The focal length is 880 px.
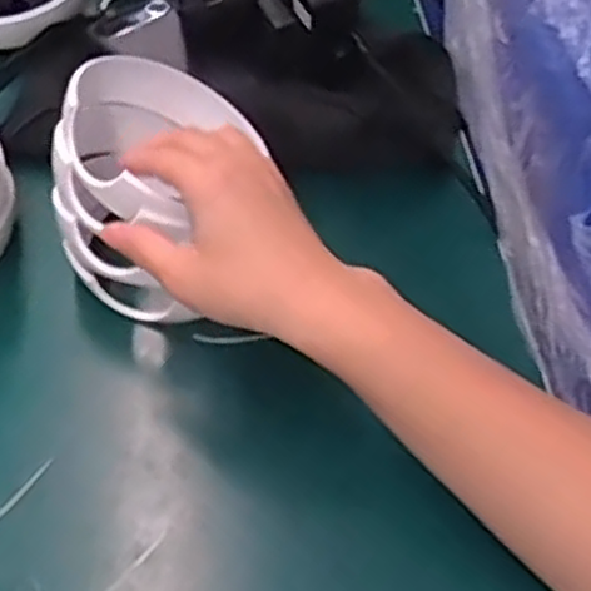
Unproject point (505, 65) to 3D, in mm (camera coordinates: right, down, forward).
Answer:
(120, -133, 516)

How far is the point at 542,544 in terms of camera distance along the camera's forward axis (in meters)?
0.35

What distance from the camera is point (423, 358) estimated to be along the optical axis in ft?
1.17

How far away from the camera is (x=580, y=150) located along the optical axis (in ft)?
1.45

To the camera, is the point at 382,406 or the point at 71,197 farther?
the point at 71,197

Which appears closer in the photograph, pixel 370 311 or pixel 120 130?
pixel 370 311

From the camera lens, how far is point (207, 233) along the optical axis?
0.36m

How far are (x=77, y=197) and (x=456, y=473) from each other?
0.710 ft

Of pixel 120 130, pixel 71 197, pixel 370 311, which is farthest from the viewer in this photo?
pixel 120 130

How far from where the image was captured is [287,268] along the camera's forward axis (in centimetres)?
35.7

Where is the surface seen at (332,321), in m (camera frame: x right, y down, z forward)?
(0.014, 0.010, 0.354)

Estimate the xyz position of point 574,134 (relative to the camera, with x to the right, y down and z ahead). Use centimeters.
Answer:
(13.6, -7.9, 44.5)

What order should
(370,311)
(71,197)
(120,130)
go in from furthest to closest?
(120,130), (71,197), (370,311)

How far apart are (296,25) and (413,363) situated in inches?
11.09

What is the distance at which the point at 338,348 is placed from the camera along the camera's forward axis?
0.36 m

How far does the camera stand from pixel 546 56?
0.46m

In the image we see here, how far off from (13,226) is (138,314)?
0.344 ft

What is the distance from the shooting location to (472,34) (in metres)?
0.54

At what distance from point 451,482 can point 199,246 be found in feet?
0.46

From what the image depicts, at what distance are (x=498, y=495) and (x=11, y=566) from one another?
0.695 feet

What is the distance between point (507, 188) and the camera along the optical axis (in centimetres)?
48.3

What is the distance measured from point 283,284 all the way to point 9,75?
1.143ft
